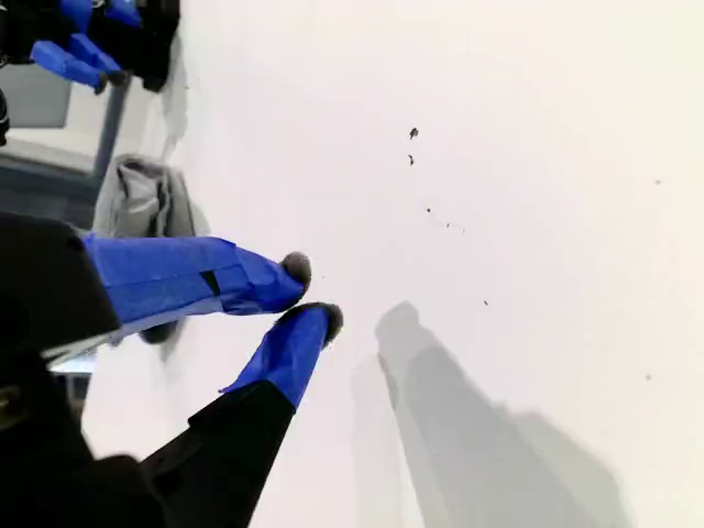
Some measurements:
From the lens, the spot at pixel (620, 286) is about 102 mm away.
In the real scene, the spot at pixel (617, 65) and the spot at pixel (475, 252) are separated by 54 mm, point to point.
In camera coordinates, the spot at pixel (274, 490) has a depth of 202 mm.
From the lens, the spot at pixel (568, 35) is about 121 mm away.
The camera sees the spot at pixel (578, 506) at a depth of 101 mm.
